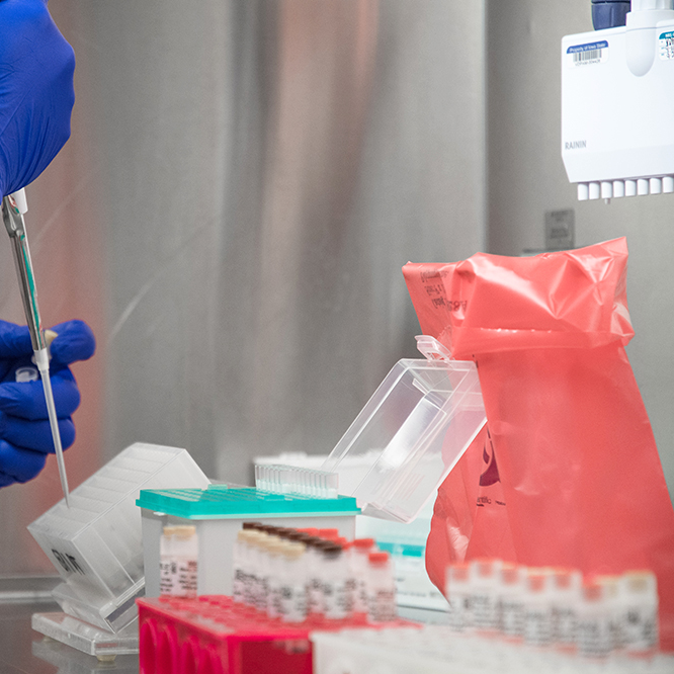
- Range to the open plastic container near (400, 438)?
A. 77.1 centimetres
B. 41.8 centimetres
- A
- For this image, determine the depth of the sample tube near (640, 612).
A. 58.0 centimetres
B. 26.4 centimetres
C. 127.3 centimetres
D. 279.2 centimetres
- A
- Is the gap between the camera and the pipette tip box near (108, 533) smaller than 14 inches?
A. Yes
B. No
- B
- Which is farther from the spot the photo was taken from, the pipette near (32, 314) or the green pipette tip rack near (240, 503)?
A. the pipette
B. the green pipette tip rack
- A
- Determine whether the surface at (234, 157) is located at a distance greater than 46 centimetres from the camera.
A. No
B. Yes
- B
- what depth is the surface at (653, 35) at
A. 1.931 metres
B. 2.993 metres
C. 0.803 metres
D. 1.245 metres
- C
